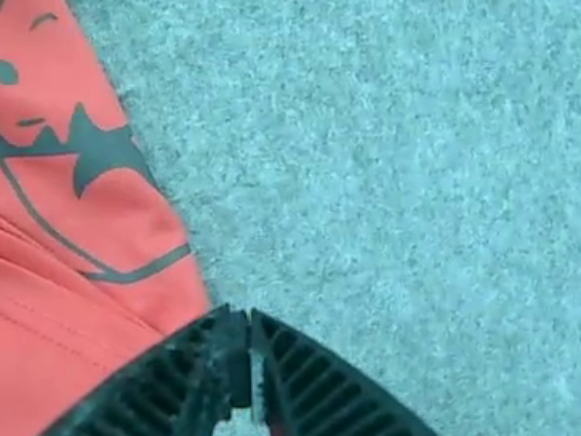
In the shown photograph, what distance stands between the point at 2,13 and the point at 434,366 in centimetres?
22.6

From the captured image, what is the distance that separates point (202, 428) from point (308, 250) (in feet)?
0.625

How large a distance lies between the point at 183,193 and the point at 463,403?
16.1cm

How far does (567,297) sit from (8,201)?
0.257 meters

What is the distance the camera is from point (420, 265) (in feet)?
1.058

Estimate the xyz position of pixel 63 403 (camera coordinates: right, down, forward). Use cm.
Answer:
(-7.4, 6.0, 23.5)

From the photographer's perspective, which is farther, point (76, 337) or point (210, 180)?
point (210, 180)

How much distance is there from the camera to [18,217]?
0.257 metres

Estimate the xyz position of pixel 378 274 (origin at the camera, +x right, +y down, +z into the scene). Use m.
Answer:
(0.038, 0.025, 0.315)

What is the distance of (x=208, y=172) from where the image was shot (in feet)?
0.941

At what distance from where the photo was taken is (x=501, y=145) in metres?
0.338

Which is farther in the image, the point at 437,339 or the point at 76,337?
the point at 437,339

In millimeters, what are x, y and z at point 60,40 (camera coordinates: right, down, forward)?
(-82, -63, 260)

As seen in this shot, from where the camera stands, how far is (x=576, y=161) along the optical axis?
0.355 metres

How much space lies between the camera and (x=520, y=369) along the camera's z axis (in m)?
0.344

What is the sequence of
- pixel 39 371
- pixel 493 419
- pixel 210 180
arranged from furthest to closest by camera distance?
pixel 493 419
pixel 210 180
pixel 39 371

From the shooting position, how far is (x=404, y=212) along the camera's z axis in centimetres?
31.9

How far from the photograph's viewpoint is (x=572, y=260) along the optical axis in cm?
35.4

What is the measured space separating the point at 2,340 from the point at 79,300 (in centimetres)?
2.7

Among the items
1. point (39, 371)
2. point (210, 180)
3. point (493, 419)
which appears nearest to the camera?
point (39, 371)

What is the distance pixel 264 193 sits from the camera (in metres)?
0.295

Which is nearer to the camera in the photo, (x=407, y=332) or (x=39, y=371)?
(x=39, y=371)

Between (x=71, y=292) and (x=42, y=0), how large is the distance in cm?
10.4
